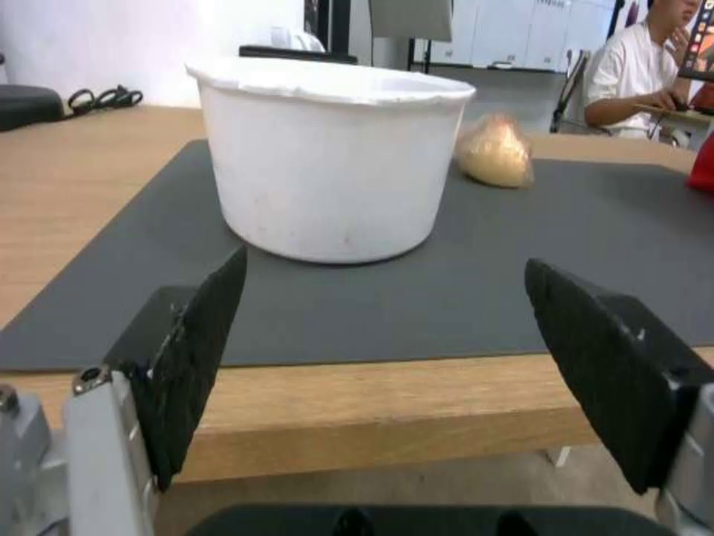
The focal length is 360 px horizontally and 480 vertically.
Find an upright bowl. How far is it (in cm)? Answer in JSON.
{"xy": [326, 160], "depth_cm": 23.3}
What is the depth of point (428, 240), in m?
0.329
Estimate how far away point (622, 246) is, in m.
0.357
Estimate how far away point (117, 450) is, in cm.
6.5
